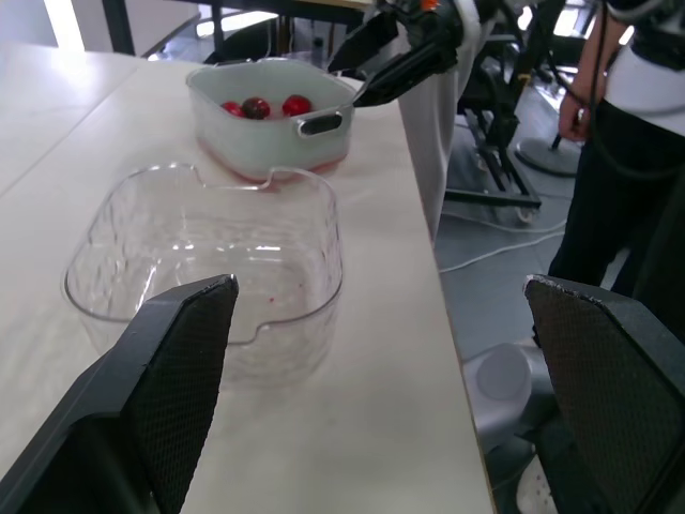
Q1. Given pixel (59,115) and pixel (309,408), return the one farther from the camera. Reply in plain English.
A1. Comparing how far pixel (59,115) and pixel (309,408) are from the camera, the farther is pixel (59,115).

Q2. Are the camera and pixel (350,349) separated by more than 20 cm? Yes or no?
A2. yes

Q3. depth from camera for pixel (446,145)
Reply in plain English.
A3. Pixel (446,145) is at a depth of 111.7 cm.

